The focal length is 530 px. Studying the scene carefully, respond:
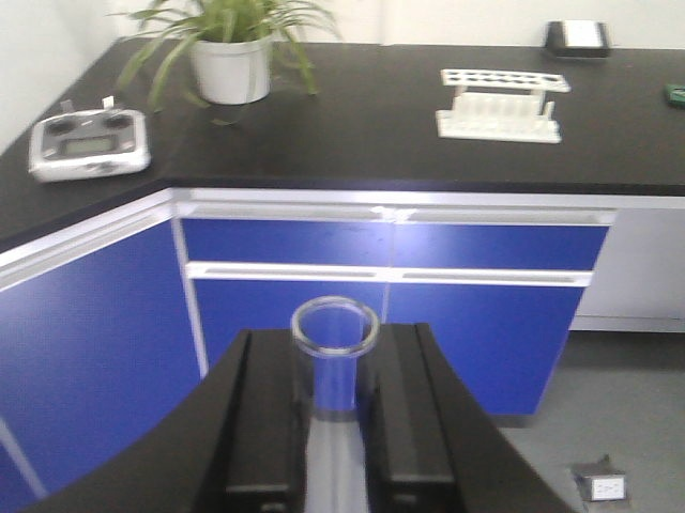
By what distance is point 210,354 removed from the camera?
1140 mm

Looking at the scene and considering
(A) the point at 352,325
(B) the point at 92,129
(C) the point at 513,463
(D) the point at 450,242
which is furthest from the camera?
(D) the point at 450,242

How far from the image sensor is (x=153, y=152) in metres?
0.903

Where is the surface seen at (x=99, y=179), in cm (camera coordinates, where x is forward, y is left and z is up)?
(83.0, 36.5, 8.5)

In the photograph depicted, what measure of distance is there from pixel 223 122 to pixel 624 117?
2.612ft

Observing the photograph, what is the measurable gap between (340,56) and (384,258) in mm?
610

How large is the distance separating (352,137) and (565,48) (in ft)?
2.426

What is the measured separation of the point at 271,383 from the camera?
0.095 m

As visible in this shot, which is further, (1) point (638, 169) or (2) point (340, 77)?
(2) point (340, 77)

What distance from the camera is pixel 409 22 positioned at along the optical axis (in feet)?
4.579

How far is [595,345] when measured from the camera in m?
1.582

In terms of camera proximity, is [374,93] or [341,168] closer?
[341,168]

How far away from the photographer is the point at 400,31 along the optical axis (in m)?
1.409

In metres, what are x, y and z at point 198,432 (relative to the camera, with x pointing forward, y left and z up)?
(0.077, 0.019, -0.029)

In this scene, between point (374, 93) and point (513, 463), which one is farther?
point (374, 93)

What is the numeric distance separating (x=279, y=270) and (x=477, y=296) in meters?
0.393

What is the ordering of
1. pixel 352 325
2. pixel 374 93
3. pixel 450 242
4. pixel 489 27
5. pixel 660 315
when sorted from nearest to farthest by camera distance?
pixel 352 325, pixel 450 242, pixel 374 93, pixel 489 27, pixel 660 315

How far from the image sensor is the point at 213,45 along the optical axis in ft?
3.227

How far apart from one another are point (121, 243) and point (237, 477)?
0.859 metres

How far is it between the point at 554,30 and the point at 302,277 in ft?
3.132

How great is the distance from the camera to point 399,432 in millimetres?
82

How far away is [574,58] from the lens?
1.359 m

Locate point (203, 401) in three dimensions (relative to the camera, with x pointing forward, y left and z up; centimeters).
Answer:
(8.6, 2.1, -2.7)
